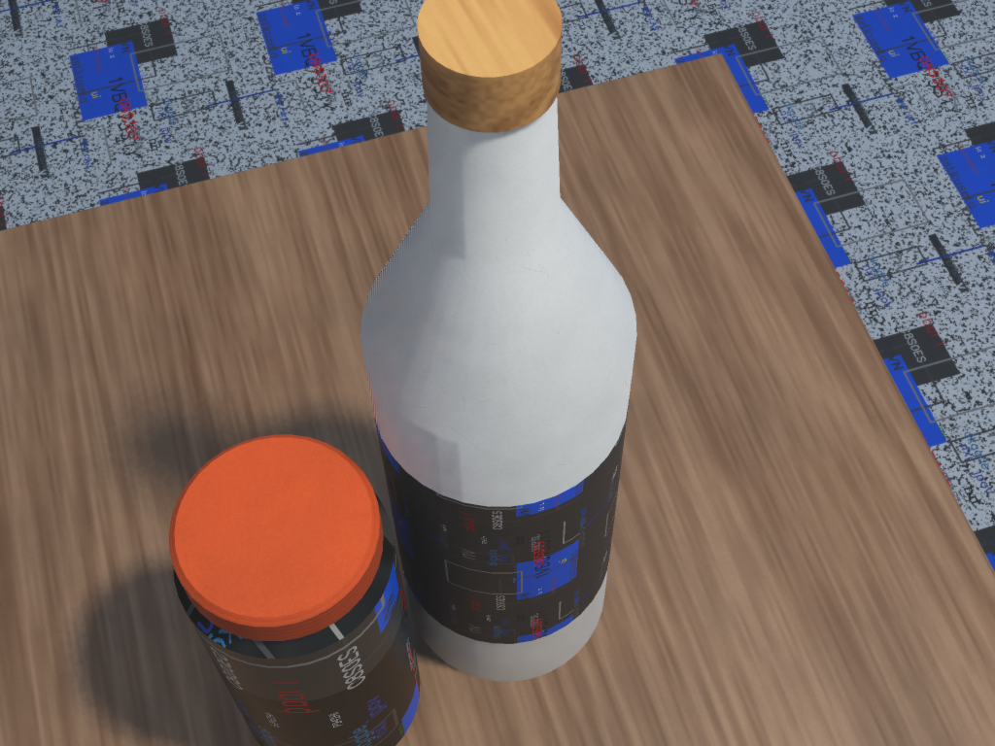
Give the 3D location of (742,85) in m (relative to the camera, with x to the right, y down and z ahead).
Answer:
(0.287, -0.336, 1.677)

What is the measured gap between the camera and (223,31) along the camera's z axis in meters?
1.736

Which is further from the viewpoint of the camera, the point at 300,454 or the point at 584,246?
the point at 300,454

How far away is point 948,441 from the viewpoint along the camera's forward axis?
1431 millimetres

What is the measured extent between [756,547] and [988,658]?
0.094m

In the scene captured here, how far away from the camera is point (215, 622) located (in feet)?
1.318

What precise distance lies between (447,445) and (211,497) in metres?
0.077

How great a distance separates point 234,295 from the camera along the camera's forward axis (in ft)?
2.055

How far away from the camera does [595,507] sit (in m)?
0.436

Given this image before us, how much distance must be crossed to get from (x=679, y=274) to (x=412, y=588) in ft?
0.667

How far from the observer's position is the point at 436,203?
13.23 inches

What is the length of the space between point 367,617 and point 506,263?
0.126 meters

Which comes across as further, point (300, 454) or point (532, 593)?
point (532, 593)

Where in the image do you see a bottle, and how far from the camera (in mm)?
[499, 359], 359 mm

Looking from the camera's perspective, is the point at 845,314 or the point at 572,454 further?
the point at 845,314

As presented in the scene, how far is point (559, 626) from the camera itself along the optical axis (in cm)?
50.0

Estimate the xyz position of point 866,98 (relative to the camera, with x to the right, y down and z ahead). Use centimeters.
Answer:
(42.8, -31.8, 166.4)

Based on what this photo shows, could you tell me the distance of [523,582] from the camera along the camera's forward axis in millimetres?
455
